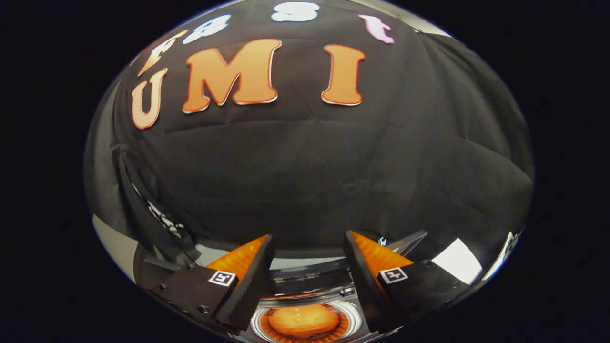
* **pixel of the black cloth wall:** 305,166
